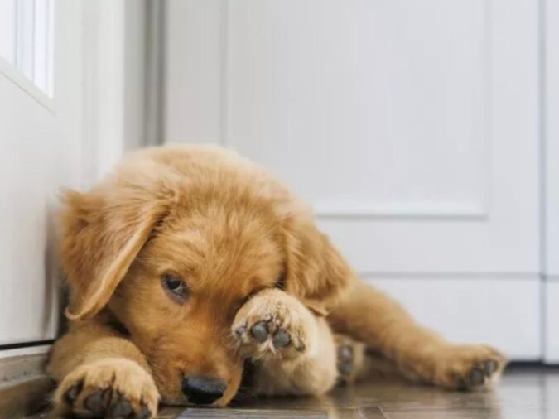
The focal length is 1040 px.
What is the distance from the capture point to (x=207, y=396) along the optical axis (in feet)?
5.99

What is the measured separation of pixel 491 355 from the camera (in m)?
2.50

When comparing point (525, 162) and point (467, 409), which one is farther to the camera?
point (525, 162)

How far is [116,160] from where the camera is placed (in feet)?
8.85

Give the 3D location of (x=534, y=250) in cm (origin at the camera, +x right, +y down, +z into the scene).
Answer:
(81, 13, 331)

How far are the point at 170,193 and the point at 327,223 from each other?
1343 millimetres

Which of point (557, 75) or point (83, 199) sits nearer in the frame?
point (83, 199)

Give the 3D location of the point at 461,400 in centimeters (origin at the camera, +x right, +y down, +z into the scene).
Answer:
(39, 41, 223)

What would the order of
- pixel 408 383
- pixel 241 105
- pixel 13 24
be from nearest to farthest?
pixel 13 24, pixel 408 383, pixel 241 105

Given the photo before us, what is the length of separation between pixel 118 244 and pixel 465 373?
0.97 meters

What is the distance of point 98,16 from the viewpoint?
2.58m

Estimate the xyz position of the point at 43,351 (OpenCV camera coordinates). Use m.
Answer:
(-0.46, 0.28, 2.05)

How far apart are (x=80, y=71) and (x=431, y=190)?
1.31m

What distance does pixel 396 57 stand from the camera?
3332 mm

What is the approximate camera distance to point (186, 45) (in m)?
3.29

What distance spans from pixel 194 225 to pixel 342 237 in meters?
1.38

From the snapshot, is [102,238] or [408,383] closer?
[102,238]

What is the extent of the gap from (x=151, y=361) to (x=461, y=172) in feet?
5.59

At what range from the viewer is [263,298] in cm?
189

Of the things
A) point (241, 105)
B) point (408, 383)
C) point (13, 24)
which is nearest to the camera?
point (13, 24)

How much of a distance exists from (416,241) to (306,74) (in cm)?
64

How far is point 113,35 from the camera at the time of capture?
2.65m

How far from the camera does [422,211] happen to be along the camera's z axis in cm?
332
